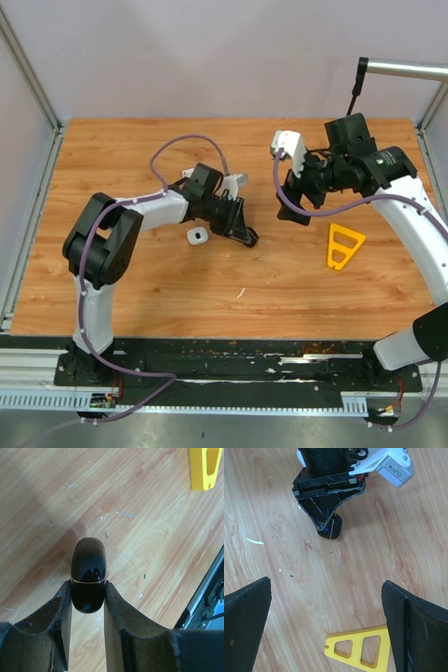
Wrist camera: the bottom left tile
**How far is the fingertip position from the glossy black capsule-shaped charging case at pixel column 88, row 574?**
The glossy black capsule-shaped charging case at pixel column 88, row 574 is 0.033 m away.

